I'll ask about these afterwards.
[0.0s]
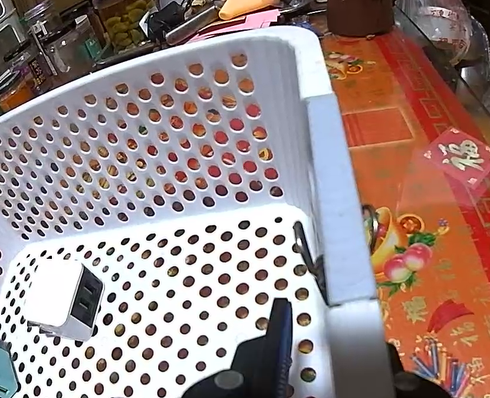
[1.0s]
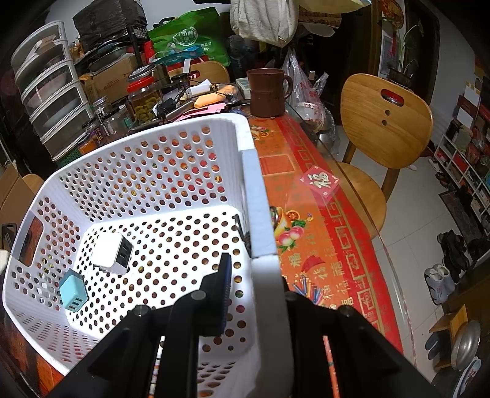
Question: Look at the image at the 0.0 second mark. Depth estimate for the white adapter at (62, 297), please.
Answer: roughly 8.0 inches

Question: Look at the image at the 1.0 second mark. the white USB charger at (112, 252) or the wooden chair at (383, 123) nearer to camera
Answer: the white USB charger

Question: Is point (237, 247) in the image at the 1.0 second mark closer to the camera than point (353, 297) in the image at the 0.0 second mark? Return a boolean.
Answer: false

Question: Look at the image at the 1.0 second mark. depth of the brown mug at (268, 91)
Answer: roughly 14.3 inches

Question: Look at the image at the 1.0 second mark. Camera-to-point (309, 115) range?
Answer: roughly 24.2 inches

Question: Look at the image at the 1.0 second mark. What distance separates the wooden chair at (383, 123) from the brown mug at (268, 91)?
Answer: roughly 21.2 inches

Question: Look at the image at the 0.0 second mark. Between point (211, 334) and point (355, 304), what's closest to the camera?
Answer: point (355, 304)

